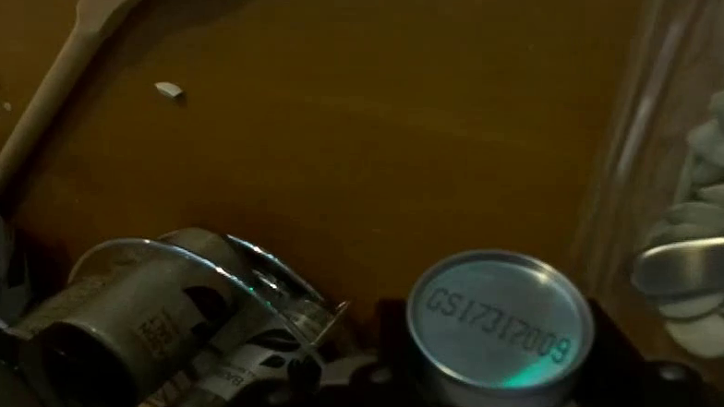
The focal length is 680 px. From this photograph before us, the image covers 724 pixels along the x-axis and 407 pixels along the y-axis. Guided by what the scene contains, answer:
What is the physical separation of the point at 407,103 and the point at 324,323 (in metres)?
0.096

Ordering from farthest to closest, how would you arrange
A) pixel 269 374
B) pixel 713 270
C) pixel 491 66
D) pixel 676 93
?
pixel 269 374
pixel 491 66
pixel 676 93
pixel 713 270

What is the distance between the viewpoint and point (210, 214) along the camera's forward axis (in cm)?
32.1

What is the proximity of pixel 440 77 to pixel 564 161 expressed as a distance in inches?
1.97

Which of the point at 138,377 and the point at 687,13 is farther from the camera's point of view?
the point at 138,377

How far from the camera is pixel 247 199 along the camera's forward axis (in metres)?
0.304

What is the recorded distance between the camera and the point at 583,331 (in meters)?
0.139

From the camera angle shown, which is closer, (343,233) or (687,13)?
(687,13)

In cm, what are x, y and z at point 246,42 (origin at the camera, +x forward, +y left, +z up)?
(26.6, 4.4, 6.1)

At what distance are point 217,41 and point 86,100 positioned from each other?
0.309ft

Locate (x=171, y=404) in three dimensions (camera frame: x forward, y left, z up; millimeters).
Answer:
(238, 68, -72)

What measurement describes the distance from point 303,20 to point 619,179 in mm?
122

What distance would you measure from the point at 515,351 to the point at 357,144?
0.138 m

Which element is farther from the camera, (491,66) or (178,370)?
(178,370)

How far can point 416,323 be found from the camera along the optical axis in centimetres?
14.3

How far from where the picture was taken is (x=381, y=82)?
0.243 metres

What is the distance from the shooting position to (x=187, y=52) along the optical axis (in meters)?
0.283

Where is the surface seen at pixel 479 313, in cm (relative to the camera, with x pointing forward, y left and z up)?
(14.3, -2.5, -2.3)

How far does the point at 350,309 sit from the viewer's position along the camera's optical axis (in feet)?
0.987

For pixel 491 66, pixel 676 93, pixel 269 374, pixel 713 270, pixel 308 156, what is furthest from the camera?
pixel 308 156

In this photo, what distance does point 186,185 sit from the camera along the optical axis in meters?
0.320

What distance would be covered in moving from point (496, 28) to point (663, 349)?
0.123 metres

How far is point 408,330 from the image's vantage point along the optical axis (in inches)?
5.60
